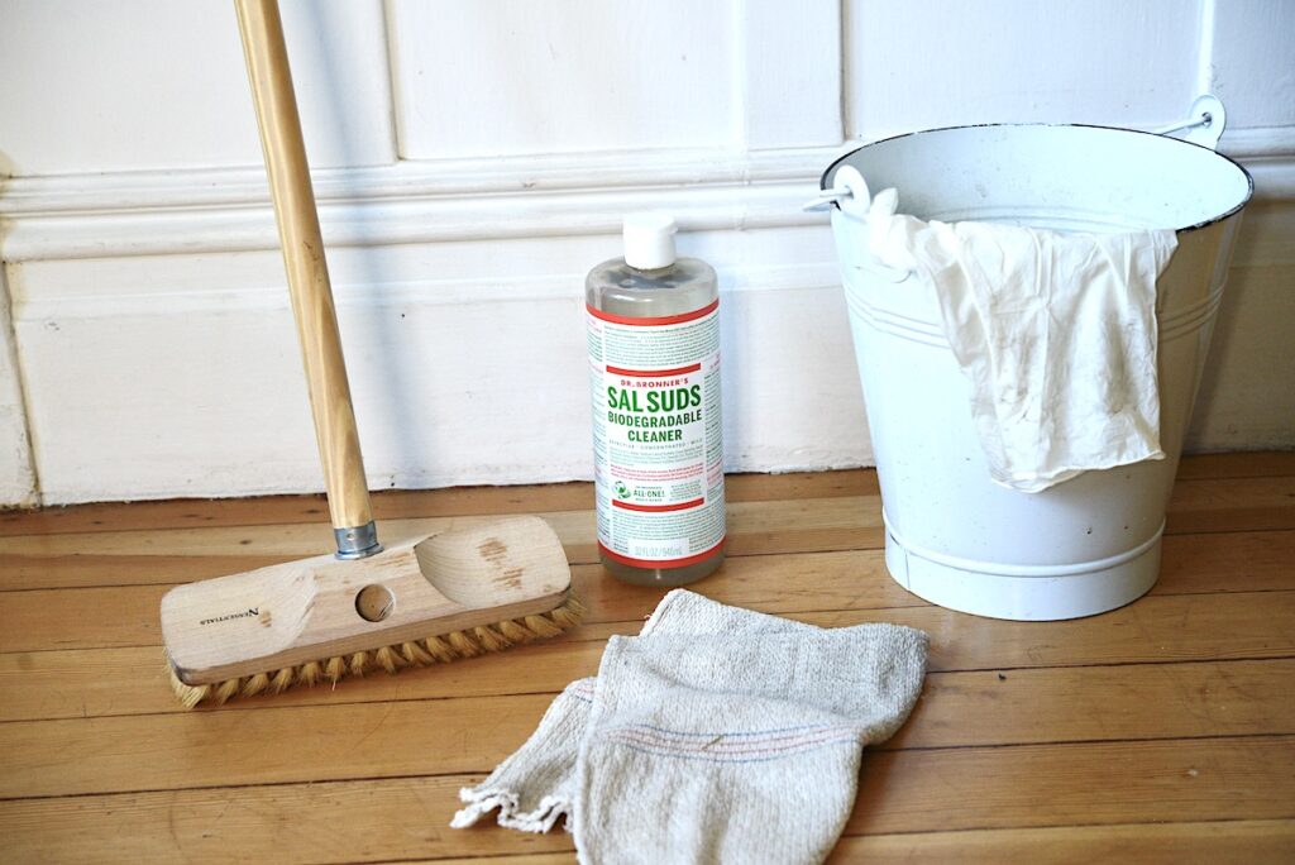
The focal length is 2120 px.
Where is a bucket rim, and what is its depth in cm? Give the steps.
Pixel: (1060, 127)
Edge pixels: (842, 154), (1253, 177)
Size in pixels = √((1253 - 842)² + (177 - 154)²) = 412 px
True size ≈ 23.9 cm
Distance = focal length × true size / size in pixels = 2120 × 23.9 / 412 = 123.0 cm
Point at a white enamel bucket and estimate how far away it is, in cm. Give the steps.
Pixel: (931, 390)
Edge pixels: (989, 615), (1060, 125)
Size in pixels = √((1060 - 989)² + (615 - 125)²) = 495 px
True size ≈ 29.7 cm
Distance = focal length × true size / size in pixels = 2120 × 29.7 / 495 = 127.2 cm
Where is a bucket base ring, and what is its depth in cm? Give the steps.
Pixel: (1026, 588)
Edge pixels: (892, 576), (1150, 586)
Size in pixels = √((1150 - 892)² + (586 - 576)²) = 258 px
True size ≈ 15.7 cm
Distance = focal length × true size / size in pixels = 2120 × 15.7 / 258 = 129.0 cm
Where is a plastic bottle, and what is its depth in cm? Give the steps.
Pixel: (655, 409)
Edge pixels: (648, 214), (663, 584)
Size in pixels = √((663 - 648)² + (584 - 214)²) = 370 px
True size ≈ 22.7 cm
Distance = focal length × true size / size in pixels = 2120 × 22.7 / 370 = 130.1 cm
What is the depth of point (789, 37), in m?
1.371
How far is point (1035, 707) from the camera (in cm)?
119.6
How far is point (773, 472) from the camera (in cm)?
149.0
